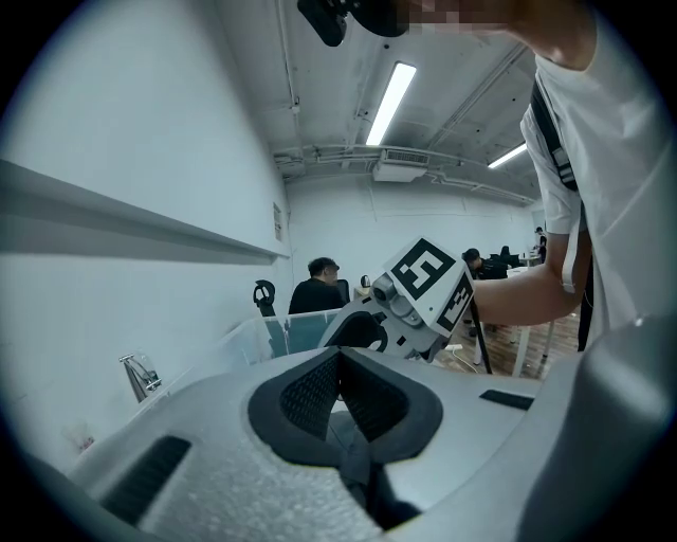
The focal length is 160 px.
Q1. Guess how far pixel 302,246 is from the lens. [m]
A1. 2.99 meters.

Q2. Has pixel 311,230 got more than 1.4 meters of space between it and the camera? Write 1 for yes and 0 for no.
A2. 1

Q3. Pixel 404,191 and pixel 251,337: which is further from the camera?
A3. Pixel 404,191.

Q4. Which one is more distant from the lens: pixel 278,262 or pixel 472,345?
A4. Pixel 278,262.

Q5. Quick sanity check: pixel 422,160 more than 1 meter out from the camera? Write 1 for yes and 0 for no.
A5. 1

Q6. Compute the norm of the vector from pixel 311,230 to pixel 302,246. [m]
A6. 0.36 meters.

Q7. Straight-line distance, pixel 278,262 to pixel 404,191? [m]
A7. 2.99 meters.

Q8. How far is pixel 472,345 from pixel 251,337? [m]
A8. 2.48 meters.

